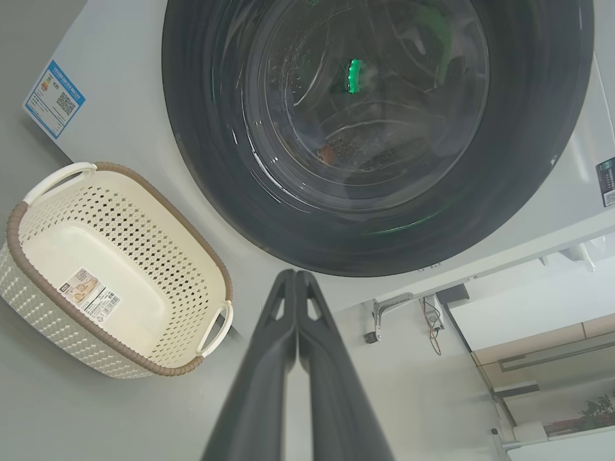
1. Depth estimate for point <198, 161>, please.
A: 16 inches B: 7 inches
A
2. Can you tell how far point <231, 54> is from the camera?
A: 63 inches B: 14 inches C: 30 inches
B
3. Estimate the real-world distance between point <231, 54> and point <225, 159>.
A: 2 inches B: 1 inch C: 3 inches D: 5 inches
D
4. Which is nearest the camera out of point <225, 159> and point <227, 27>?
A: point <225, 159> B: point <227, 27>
B
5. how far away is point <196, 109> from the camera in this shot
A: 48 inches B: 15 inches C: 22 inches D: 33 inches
B
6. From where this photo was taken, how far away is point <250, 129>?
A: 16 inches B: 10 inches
A
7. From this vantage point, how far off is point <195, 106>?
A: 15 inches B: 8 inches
A
